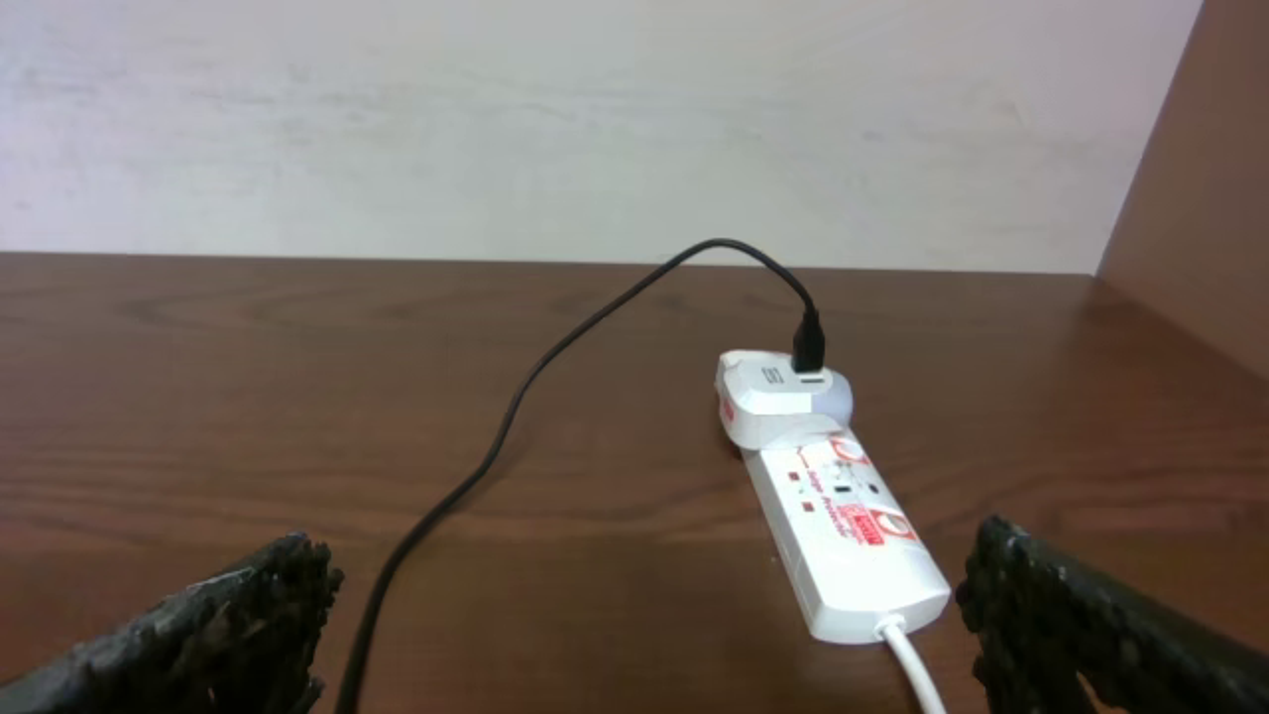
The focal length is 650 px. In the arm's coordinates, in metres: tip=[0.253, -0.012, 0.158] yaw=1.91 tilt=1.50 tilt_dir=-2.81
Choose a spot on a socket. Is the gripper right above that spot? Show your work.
Socket: pixel (843, 528)
Going straight down, the gripper lands: below the image
Error right in the image ≈ 0.106 m
Error up in the image ≈ 0.160 m
Image right, in the arm's axes = (cos(yaw), sin(yaw)) = (cos(1.91), sin(1.91)) = (-0.333, 0.943)
Image up, in the arm's axes = (-sin(yaw), cos(yaw)) = (-0.943, -0.333)
Move = error right × image right + error up × image up = 0.106 × (-0.333, 0.943) + 0.160 × (-0.943, -0.333) = (-0.186, 0.047) m
Target = tip + move = (0.253, -0.012) + (-0.186, 0.047) = (0.067, 0.035) m
Length of the move = √((-0.186)² + 0.047²) = 0.192 m
Lined up (within 0.02 m)? 0.192 ≥ 0.02, so no
